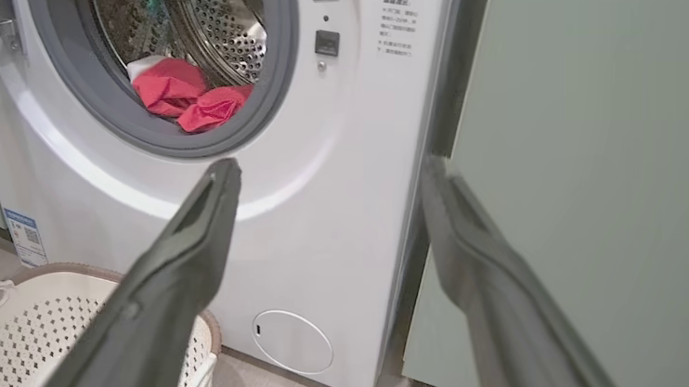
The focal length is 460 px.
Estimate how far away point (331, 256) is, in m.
0.519
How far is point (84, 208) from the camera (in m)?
0.636
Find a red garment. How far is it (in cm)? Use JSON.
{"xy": [168, 85], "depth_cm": 61.8}
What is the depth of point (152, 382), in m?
0.064
